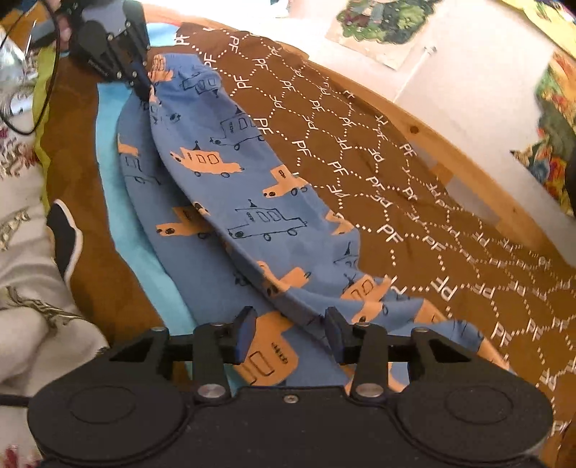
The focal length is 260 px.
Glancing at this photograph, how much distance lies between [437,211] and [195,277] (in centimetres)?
42.0

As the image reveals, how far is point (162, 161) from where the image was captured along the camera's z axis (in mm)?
258

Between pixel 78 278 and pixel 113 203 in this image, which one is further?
pixel 113 203

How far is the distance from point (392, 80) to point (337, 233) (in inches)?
21.24

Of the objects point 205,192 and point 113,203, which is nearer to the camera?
point 113,203

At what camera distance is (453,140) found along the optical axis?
516mm

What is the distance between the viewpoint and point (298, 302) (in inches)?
7.27

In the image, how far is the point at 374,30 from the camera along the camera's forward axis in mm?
530

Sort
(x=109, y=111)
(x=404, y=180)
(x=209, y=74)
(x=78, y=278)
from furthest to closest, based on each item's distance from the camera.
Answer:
(x=404, y=180)
(x=209, y=74)
(x=109, y=111)
(x=78, y=278)

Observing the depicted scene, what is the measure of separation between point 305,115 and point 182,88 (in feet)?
0.750

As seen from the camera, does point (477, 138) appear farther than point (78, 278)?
Yes

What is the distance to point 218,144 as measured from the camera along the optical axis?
307 millimetres

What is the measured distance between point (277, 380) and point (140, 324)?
86 millimetres

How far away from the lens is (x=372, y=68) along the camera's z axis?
0.575 meters

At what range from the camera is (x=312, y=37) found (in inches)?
24.98

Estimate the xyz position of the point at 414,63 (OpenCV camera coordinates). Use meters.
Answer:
(0.312, -0.472, 0.508)

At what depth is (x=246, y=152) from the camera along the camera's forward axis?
1.039 feet

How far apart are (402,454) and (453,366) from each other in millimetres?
35

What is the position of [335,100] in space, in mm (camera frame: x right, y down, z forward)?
(97, -323, 518)

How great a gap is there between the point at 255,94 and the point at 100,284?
38.7 cm

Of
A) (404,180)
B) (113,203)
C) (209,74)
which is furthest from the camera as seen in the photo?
(404,180)

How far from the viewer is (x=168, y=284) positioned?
16.6 cm

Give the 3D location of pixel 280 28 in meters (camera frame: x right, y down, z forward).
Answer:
(-0.032, -0.740, 0.680)
